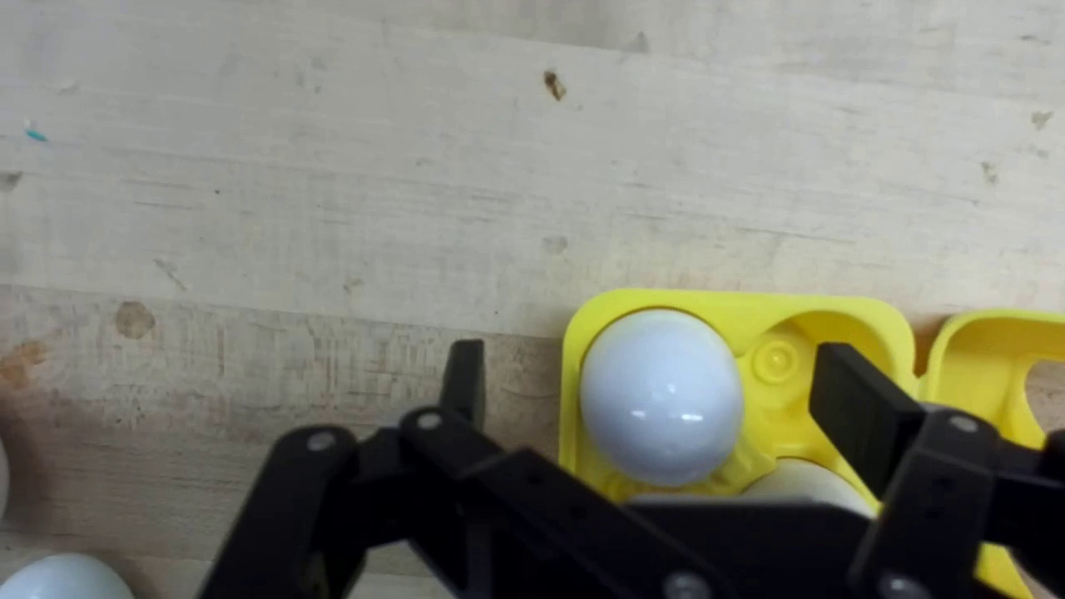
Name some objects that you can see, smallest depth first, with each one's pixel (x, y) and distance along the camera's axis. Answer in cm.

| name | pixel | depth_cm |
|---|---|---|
| white egg | [661, 392] | 15.2 |
| white egg | [791, 477] | 18.1 |
| yellow plastic egg carton | [979, 363] | 19.8 |

